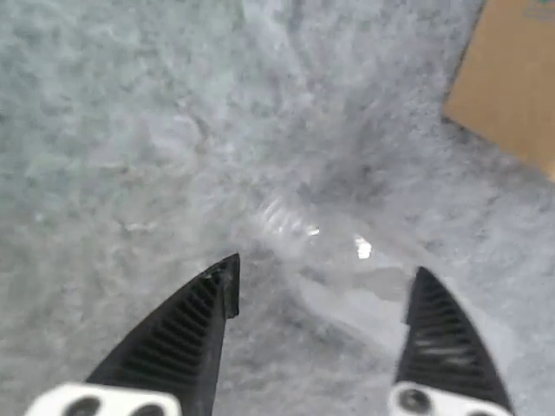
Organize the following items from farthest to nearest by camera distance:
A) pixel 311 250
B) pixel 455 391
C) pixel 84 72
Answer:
pixel 311 250
pixel 84 72
pixel 455 391

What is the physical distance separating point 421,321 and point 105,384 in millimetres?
74

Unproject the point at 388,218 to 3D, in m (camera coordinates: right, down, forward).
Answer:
(0.045, 0.004, 0.169)

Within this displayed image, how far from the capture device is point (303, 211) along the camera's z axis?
160 mm

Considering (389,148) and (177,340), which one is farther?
(389,148)

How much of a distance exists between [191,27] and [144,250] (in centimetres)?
8.3

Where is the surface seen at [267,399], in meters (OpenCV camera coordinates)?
(-0.009, 0.099, 0.202)

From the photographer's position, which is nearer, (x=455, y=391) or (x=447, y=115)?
(x=455, y=391)

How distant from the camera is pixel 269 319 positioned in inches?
7.08

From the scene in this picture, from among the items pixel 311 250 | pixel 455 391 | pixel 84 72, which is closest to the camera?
pixel 455 391

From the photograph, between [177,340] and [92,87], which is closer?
[177,340]

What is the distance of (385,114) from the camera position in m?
0.15

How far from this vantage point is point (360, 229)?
16.8cm

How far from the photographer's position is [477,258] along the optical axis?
0.614 feet

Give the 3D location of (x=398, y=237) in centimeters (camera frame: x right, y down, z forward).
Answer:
(5.0, 1.3, 17.4)

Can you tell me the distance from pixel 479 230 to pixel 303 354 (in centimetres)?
10.3

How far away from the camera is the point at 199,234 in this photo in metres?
0.15

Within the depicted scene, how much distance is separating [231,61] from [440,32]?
0.08 m

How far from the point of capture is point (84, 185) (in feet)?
0.46

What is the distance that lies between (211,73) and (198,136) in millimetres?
22

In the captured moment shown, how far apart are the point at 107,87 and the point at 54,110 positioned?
0.02m

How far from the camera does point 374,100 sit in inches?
5.74

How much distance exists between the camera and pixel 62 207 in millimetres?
140
